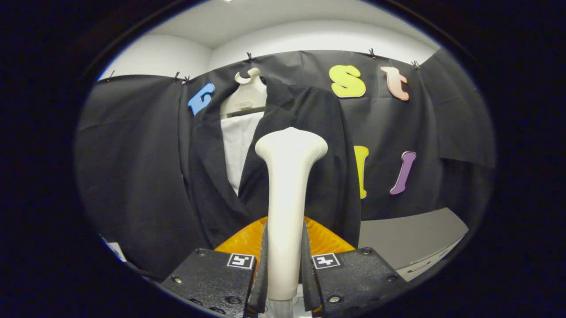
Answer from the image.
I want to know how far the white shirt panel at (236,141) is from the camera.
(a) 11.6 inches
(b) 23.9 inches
(a) 11.6 inches
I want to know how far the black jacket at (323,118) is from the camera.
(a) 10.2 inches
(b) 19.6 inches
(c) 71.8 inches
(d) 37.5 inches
(a) 10.2 inches
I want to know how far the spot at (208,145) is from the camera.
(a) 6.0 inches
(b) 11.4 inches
(b) 11.4 inches
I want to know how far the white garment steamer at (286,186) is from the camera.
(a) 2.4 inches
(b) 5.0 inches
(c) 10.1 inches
(b) 5.0 inches
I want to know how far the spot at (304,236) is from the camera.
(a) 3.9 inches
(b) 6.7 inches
(a) 3.9 inches
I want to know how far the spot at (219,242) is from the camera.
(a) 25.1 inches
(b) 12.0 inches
(b) 12.0 inches
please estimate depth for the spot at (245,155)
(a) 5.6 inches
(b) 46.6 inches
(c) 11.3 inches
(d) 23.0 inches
(c) 11.3 inches
